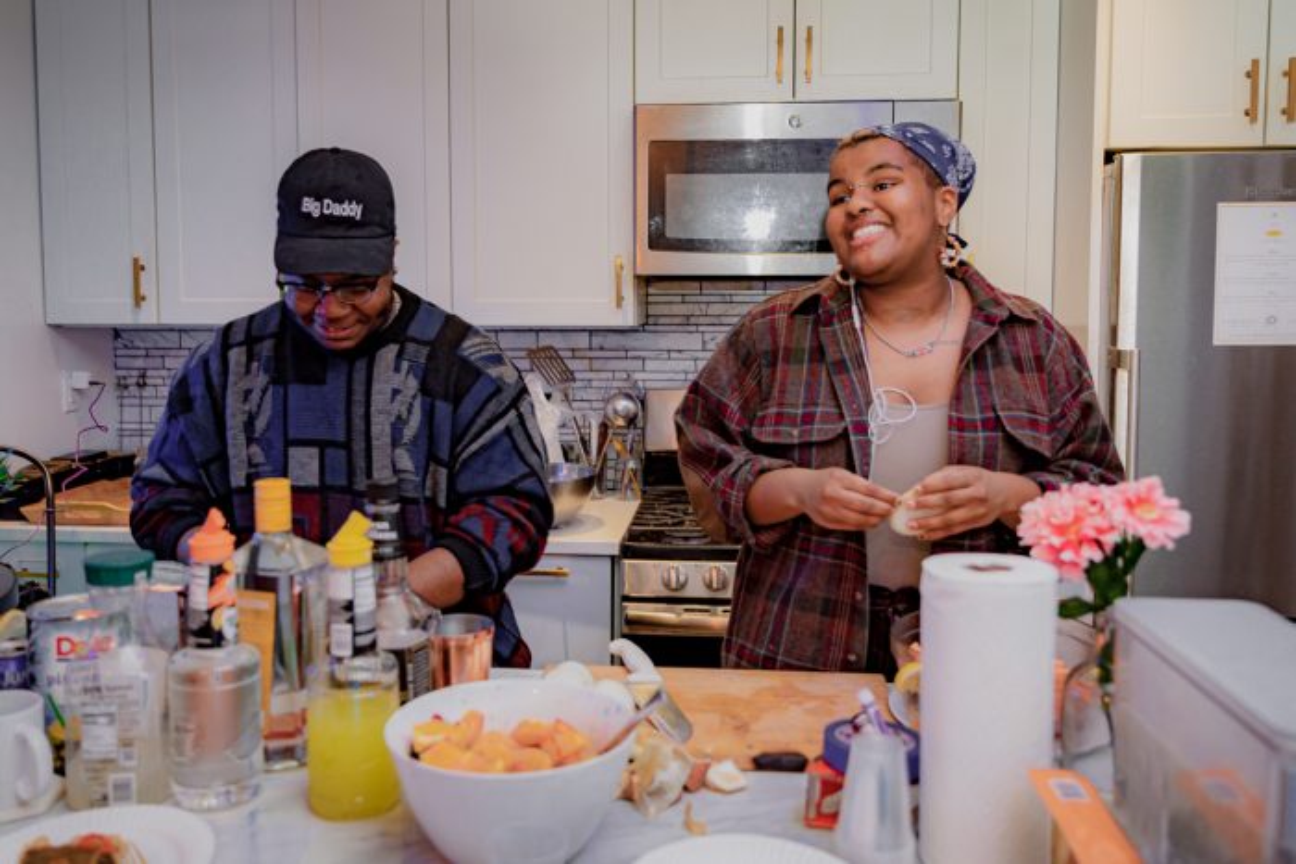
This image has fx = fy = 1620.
<question>How wide is the clear glass bottle seen at column 215, row 687, for grasping purposes (centimeters)? A rough figure will do.</question>
<answer>Approximately 9 centimeters</answer>
<question>Of the glass vase and the clear glass bottle seen at column 215, row 687, name the bigger one.</question>
<answer>The clear glass bottle</answer>
<question>Depth reading at the glass vase (centimeters)? A rough figure will do.</question>
<answer>Approximately 156 centimeters</answer>
<question>Where along the depth axis is the clear glass bottle seen at column 215, row 687, counting from the camera (centimeters)? A rough figure will do.</question>
<answer>Approximately 159 centimeters</answer>
